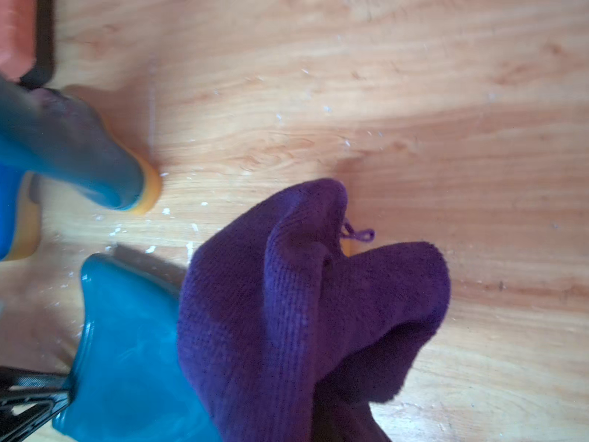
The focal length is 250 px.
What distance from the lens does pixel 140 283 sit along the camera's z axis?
251 millimetres

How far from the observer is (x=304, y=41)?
0.905 feet

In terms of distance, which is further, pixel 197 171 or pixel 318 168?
pixel 197 171

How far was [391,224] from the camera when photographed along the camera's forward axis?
0.23 m

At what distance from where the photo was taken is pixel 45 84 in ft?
1.24

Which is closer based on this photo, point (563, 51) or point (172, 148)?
point (563, 51)

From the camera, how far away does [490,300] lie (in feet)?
0.66

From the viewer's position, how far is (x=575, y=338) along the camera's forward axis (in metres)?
0.18

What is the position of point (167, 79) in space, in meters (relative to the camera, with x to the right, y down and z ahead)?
(-0.168, -0.174, 0.317)

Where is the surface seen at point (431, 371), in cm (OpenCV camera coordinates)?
(10.8, 11.1, 20.2)

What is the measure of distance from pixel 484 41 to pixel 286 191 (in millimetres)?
254

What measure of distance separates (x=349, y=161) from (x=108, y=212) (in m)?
0.30

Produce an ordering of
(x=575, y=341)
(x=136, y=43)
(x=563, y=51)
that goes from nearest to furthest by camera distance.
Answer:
(x=575, y=341) < (x=563, y=51) < (x=136, y=43)

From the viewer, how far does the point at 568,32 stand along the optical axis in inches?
8.50

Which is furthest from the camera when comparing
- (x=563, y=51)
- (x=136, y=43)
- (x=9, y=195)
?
(x=136, y=43)

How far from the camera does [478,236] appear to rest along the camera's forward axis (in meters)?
0.21

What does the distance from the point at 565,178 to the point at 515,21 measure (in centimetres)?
13.9

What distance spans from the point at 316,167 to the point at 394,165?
0.240 ft

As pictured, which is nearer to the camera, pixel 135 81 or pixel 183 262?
pixel 183 262

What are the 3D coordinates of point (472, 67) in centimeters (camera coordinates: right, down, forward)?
(16.1, -13.0, 23.0)

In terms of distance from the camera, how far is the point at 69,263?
311 millimetres

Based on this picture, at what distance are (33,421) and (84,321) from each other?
3.38 inches
